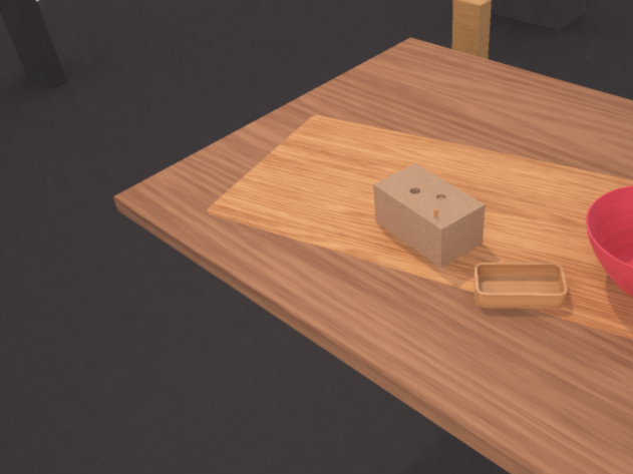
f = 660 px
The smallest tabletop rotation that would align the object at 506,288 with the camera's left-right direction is 8 deg.
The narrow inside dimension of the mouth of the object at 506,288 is 5 cm.
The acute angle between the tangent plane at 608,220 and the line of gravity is 28 deg.
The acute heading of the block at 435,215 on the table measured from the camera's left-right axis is 55 deg.
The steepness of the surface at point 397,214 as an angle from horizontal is 90 deg.
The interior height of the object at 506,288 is 2 cm.
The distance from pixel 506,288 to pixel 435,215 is 12 cm.
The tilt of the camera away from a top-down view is 52 deg.
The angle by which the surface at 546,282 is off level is 0 deg.
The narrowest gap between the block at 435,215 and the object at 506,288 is 4 cm.
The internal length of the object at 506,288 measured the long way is 10 cm.
